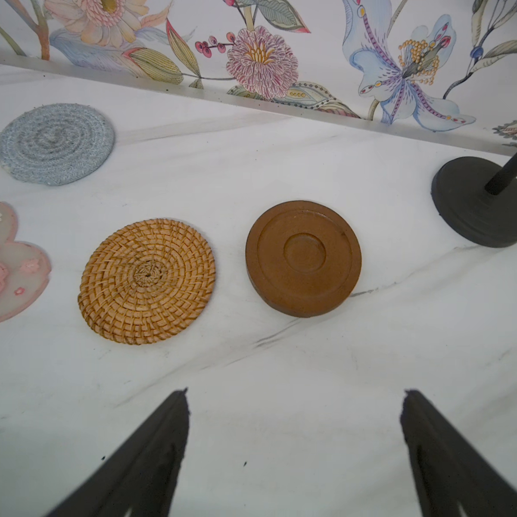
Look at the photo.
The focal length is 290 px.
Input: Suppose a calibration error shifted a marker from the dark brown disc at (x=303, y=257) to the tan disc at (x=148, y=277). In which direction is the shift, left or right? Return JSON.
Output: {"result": "left"}
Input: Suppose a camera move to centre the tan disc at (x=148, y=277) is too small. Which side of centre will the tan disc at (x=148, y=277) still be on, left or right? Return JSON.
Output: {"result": "left"}
